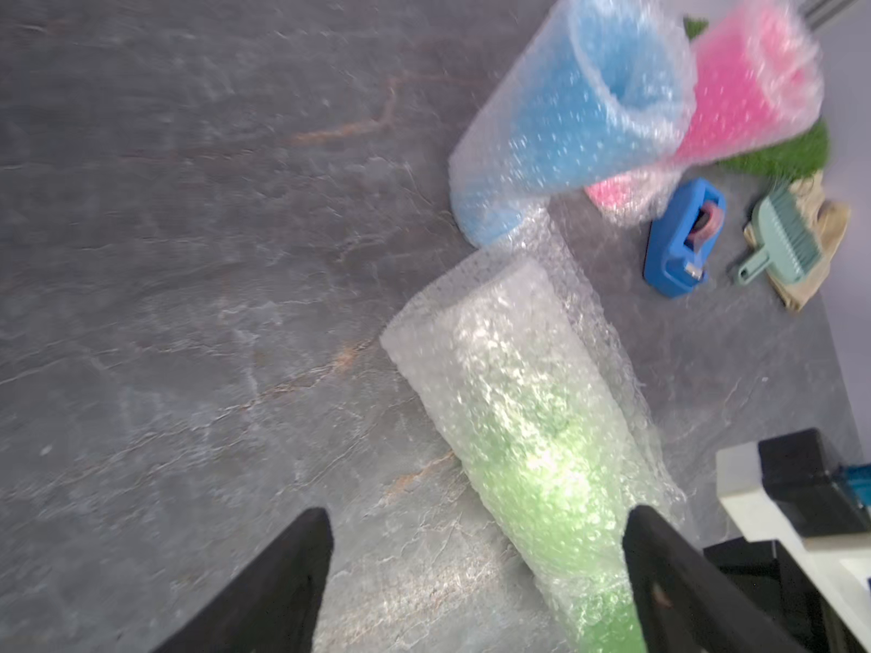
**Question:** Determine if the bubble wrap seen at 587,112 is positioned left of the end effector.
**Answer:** No

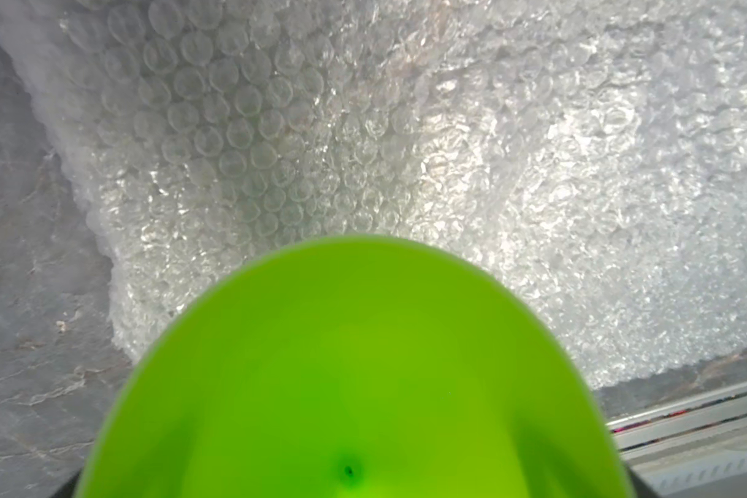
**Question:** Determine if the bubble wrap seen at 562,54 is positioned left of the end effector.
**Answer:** No

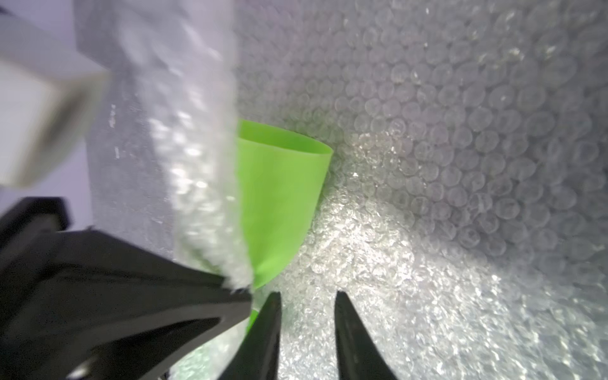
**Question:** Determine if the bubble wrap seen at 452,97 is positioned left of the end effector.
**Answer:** No

